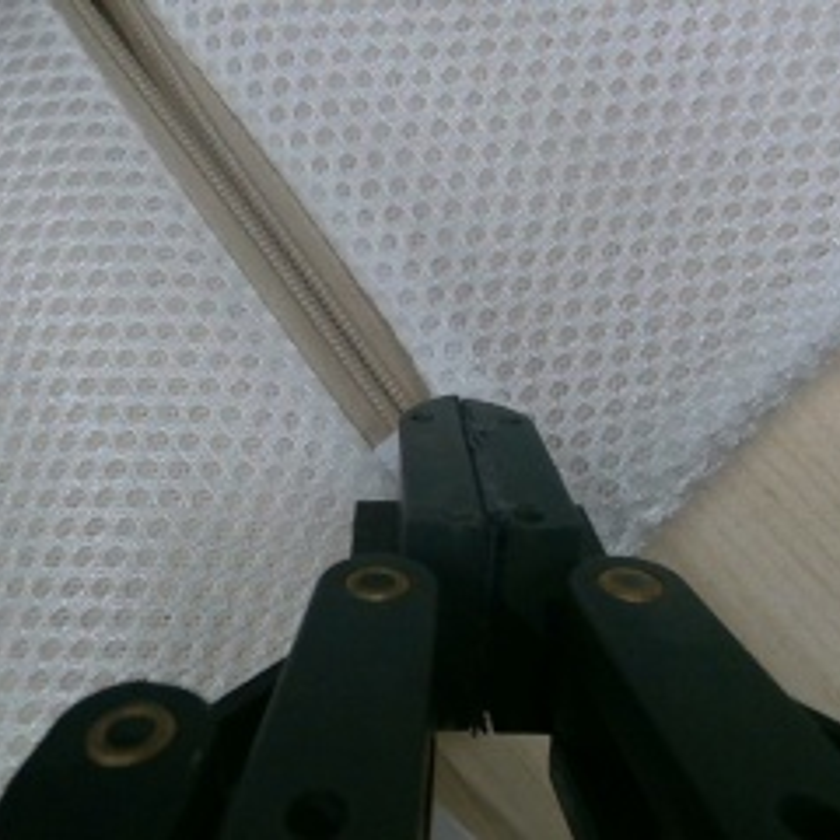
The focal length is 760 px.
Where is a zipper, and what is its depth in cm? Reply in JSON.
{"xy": [250, 194], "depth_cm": 12.2}
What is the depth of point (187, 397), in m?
0.12
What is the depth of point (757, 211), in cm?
11.2
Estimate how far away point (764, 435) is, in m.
0.11
